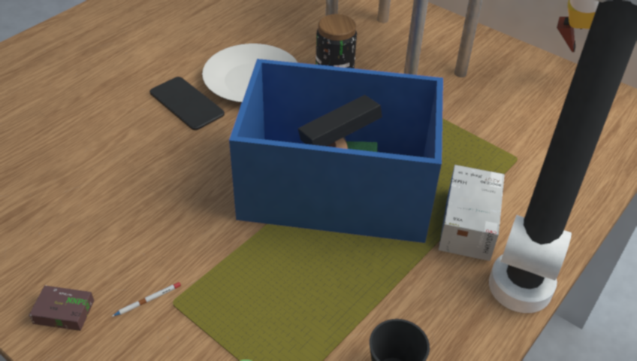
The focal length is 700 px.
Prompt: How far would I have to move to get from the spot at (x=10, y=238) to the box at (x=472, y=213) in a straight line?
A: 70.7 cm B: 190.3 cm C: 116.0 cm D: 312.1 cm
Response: A

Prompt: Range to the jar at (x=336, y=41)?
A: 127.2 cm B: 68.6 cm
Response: A

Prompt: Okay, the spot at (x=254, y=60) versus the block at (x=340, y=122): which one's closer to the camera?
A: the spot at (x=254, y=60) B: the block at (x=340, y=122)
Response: B

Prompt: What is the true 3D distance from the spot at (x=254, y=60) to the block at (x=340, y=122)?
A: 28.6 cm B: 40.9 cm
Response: B

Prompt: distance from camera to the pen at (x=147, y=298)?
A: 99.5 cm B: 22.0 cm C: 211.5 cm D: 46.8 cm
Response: A

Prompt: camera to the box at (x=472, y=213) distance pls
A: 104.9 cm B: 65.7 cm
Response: A

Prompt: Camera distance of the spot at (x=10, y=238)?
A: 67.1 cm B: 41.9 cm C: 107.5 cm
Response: C

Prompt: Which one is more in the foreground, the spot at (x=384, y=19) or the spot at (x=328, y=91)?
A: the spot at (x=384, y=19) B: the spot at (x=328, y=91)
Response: B

